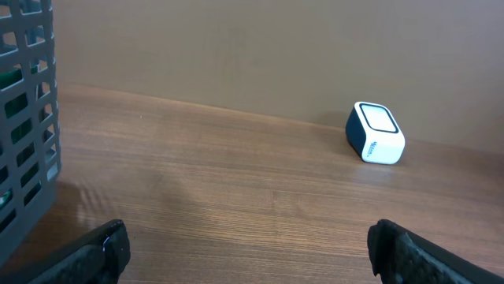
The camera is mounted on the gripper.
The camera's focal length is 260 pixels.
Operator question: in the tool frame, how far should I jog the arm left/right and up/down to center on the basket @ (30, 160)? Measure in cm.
Left: 19.8 cm, down: 4.1 cm.
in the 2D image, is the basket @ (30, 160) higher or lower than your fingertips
Higher.
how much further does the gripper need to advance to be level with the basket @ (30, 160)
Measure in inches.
4.9 in.
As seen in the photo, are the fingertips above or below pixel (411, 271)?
Above.
